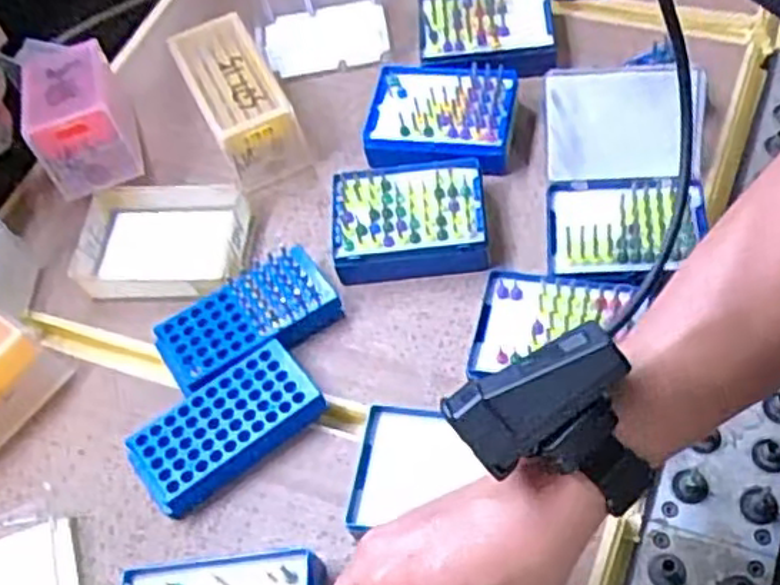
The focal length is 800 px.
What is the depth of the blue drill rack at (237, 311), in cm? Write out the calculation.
Edge pixels: (166, 367), (324, 275)
Actual span ≈ 12.1 cm
Span in the image = √((324 − 166)² + (367 − 275)²) = 183 px
Distance = focal length × actual span / span in the image = 800 × 12.1 / 183 = 52.9 cm
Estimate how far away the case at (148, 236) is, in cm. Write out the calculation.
Edge pixels: (77, 241), (248, 239)
Actual span ≈ 12.2 cm
Span in the image = √((248 − 77)² + (241 − 239)²) = 171 px
Distance = focal length × actual span / span in the image = 800 × 12.2 / 171 = 57.1 cm
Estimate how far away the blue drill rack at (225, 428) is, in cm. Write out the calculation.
Edge pixels: (144, 487), (306, 372)
Actual span ≈ 12.4 cm
Span in the image = √((306 − 144)² + (487 − 372)²) = 199 px
Distance = focal length × actual span / span in the image = 800 × 12.4 / 199 = 49.8 cm
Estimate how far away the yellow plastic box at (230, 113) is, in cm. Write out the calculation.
Edge pixels: (200, 24), (286, 178)
Actual span ≈ 13.4 cm
Span in the image = √((286 − 200)² + (178 − 24)²) = 176 px
Distance = focal length × actual span / span in the image = 800 × 13.4 / 176 = 60.9 cm
